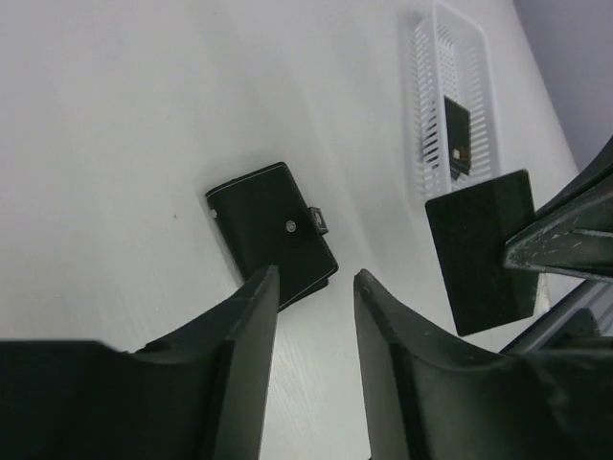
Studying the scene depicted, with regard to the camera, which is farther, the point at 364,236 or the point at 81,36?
the point at 364,236

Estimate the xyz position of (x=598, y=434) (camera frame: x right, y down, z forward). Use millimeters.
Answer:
(22, 16, 29)

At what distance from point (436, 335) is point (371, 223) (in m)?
0.288

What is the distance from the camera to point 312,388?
0.299 m

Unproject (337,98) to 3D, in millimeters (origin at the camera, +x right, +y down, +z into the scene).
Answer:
(27, -134, 378)

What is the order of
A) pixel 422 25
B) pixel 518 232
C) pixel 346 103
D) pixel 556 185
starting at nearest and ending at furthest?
pixel 518 232
pixel 346 103
pixel 422 25
pixel 556 185

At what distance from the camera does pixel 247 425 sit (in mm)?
90

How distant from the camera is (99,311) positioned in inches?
9.19

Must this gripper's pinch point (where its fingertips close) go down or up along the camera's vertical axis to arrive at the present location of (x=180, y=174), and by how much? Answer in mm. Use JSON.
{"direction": "up", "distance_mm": 61}

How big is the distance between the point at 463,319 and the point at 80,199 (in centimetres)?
24.7

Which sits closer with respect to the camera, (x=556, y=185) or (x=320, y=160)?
(x=320, y=160)

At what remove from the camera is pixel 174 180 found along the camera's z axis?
10.85 inches

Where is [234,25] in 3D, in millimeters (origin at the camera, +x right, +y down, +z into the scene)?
(-69, -183, 332)

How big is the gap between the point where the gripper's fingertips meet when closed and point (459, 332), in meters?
0.111

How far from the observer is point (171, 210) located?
0.886 ft

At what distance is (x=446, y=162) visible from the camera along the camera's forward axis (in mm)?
387

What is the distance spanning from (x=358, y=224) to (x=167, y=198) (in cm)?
17.4

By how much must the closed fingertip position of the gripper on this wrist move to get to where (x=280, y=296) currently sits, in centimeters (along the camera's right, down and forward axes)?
(-2.5, 3.1, 13.6)

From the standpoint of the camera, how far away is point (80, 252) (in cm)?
23.5

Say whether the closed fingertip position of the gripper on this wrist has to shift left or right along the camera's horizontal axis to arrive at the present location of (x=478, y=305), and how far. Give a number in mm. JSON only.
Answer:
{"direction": "right", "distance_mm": 91}

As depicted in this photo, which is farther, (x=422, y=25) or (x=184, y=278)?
(x=422, y=25)

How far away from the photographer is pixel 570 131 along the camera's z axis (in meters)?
0.666

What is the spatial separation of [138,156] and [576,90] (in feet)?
2.375

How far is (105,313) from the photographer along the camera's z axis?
0.771ft

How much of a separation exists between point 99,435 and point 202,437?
0.032m

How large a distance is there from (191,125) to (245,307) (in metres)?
0.230

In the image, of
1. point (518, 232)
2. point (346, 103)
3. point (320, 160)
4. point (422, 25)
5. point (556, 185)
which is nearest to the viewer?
point (518, 232)
